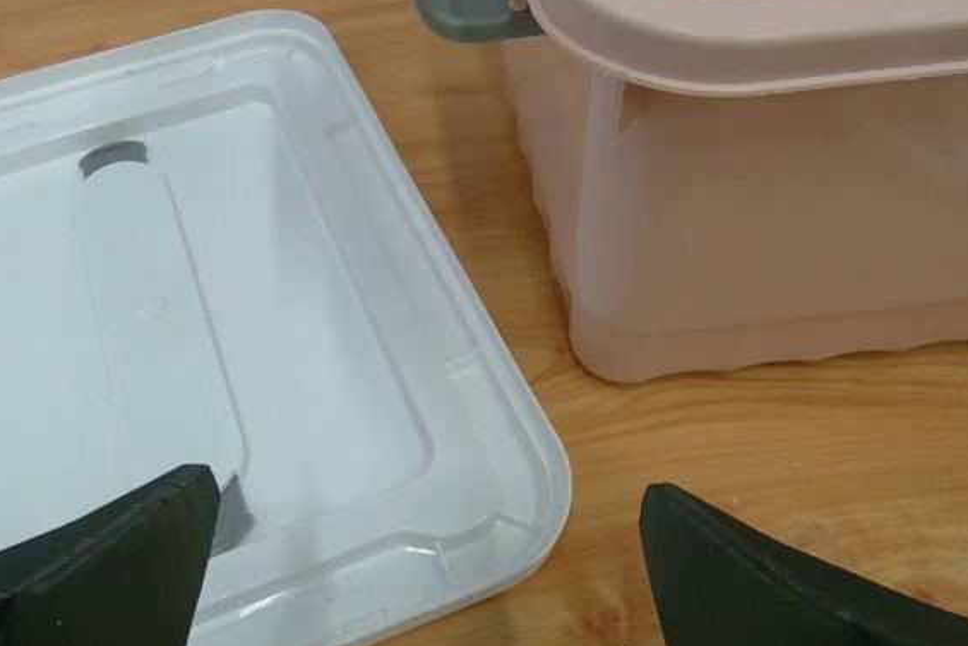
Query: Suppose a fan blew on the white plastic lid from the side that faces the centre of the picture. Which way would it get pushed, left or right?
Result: Left.
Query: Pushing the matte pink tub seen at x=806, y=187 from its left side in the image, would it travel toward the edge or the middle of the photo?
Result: The edge.
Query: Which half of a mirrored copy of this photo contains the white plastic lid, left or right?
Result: Right.
